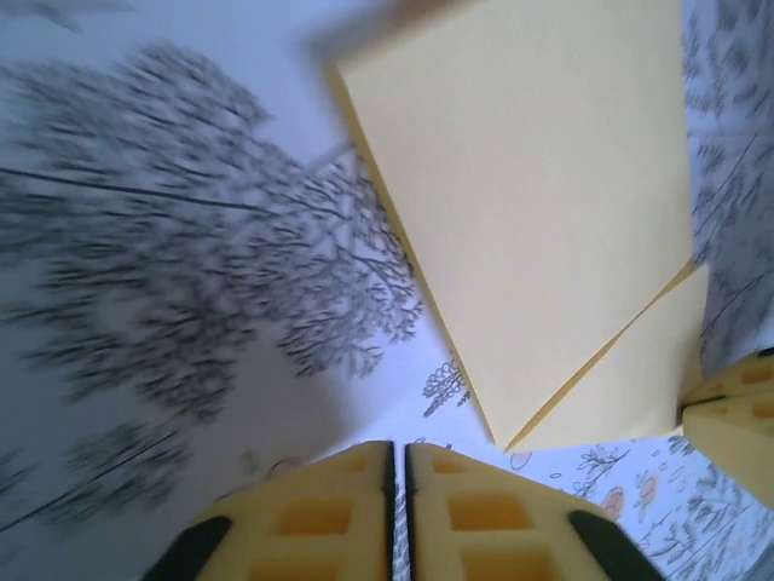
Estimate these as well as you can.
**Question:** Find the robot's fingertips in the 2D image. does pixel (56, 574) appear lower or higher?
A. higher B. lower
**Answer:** B

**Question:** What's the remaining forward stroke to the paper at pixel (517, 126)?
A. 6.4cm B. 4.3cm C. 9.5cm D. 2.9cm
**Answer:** B

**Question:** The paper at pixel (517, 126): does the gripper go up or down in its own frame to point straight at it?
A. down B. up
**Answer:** B

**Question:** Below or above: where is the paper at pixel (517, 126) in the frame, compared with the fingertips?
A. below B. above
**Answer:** B

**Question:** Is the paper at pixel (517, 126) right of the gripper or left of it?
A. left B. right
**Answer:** B

